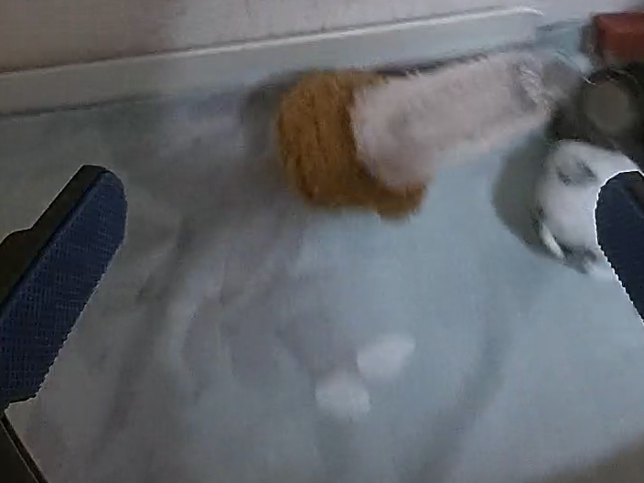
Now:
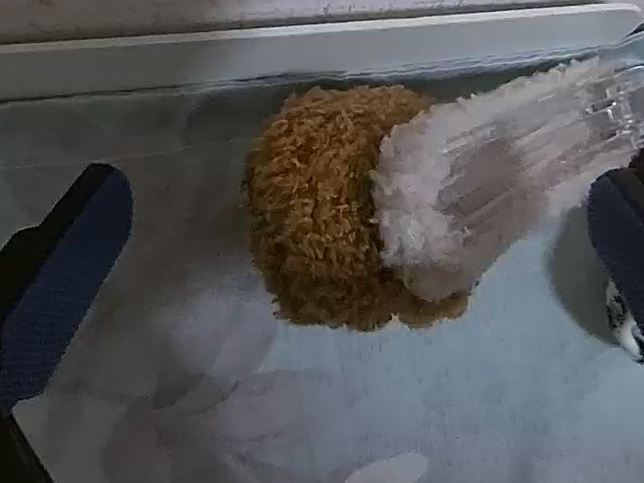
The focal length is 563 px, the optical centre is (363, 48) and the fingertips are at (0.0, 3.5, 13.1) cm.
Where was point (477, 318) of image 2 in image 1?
[439, 230]
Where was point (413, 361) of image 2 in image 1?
[396, 261]
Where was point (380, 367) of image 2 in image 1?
[373, 265]
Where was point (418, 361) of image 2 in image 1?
[400, 261]
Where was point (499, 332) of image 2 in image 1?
[456, 241]
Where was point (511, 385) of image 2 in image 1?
[471, 282]
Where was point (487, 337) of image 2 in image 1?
[448, 244]
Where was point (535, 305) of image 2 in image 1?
[482, 221]
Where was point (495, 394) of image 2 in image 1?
[459, 288]
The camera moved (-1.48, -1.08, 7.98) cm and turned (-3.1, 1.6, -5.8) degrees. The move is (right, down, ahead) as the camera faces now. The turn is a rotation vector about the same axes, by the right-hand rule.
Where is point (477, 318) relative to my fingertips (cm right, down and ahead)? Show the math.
Same point in image 1: (439, 230)
Lens distortion: too large to triangulate
Depth ≈ 14.9 cm
Right of the camera ≈ 3.4 cm
Down from the camera ≈ 7.9 cm
From the fingertips = (right, down, depth) - fingertips = (3.4, 7.9, 14.9) - (0.0, 3.5, 13.1) = (3.4, 4.4, 1.8) cm
Between the fingers? no
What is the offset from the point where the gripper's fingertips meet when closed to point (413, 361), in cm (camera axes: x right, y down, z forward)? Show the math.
Same point in image 1: (396, 261)
Lens distortion: too large to triangulate
Depth ≈ 13.9 cm
Right of the camera ≈ 1.4 cm
Down from the camera ≈ 8.7 cm
From the fingertips = (right, down, depth) - fingertips = (1.4, 8.7, 13.9) - (0.0, 3.5, 13.1) = (1.4, 5.2, 0.8) cm
Between the fingers? no
